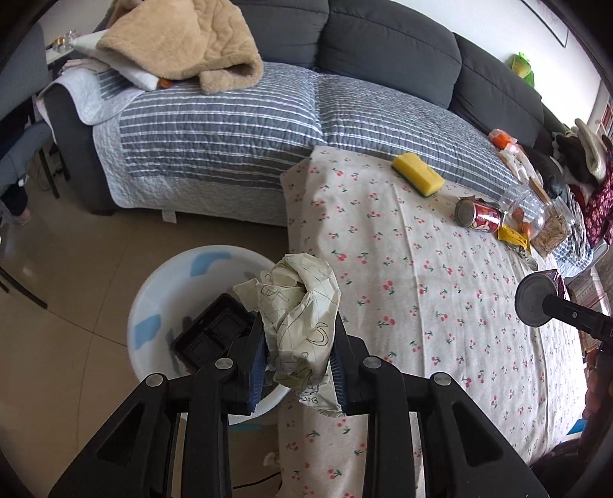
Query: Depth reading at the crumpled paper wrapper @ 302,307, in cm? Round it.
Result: 10
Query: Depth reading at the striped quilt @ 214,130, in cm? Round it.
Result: 37
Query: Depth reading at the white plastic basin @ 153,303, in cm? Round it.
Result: 22
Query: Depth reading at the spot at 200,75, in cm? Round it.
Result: 34
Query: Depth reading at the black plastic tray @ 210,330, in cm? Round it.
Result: 30
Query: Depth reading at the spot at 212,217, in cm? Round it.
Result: 64
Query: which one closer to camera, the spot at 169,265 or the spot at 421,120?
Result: spot at 169,265
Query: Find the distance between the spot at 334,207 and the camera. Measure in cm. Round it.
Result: 30
